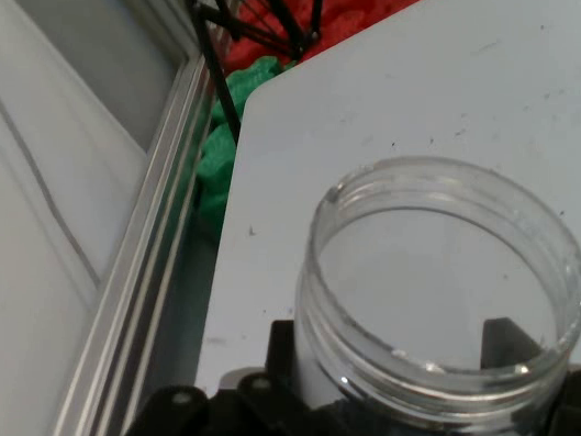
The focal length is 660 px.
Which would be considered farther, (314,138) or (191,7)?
(191,7)

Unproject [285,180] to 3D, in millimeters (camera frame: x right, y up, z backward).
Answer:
(-6, 38, -675)

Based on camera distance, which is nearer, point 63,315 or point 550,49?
point 550,49

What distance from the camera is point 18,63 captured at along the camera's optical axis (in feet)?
2.611

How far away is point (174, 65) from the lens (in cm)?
112.3

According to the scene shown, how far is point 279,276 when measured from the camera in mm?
576

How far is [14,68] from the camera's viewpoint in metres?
0.787

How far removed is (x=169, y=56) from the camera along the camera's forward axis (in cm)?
112.3

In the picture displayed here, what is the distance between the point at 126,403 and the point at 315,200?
27.2 centimetres

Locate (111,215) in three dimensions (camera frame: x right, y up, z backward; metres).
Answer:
(-0.231, 0.003, -0.850)

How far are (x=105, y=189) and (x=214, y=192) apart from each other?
14.3cm

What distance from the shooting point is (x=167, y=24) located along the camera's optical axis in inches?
43.56

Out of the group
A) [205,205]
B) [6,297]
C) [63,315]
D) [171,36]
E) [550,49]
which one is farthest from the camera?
[171,36]

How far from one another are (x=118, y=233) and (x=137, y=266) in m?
0.120

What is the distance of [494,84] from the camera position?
1.965 feet

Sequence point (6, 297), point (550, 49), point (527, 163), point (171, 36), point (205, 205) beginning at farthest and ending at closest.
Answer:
point (171, 36) > point (205, 205) > point (6, 297) > point (550, 49) > point (527, 163)

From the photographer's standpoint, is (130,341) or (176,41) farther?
(176,41)

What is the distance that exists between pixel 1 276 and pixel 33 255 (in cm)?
5.2

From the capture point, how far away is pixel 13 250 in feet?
2.277

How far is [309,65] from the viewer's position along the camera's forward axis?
0.818 m

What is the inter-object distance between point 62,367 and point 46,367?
0.83 inches

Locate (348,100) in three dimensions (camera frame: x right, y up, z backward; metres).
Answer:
(0.062, 0.125, -0.714)

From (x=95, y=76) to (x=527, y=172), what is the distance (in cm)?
63.6
